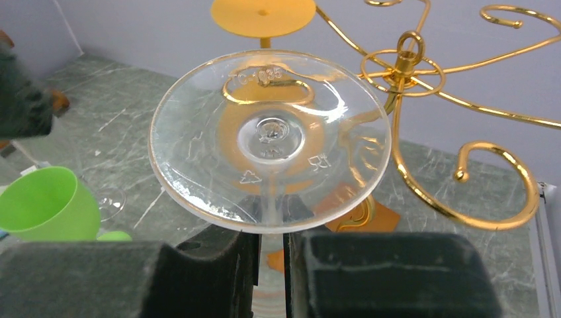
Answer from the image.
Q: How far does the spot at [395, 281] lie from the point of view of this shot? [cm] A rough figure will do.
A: 3
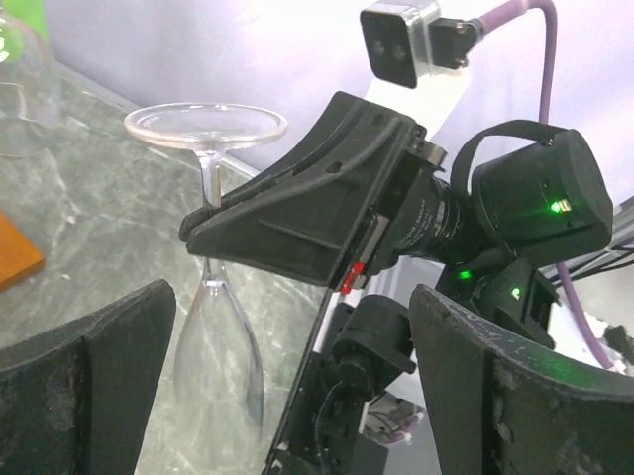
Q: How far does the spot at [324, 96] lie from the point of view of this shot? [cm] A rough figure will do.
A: 58
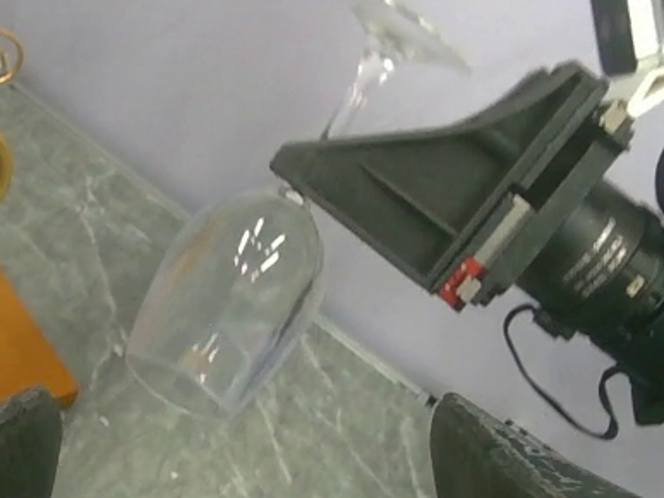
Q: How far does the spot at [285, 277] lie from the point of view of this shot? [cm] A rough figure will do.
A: 30
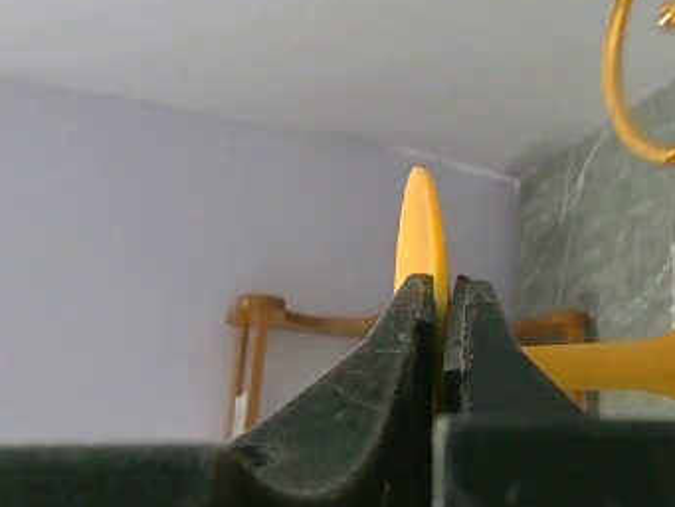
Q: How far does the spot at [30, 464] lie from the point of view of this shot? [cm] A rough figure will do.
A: 4
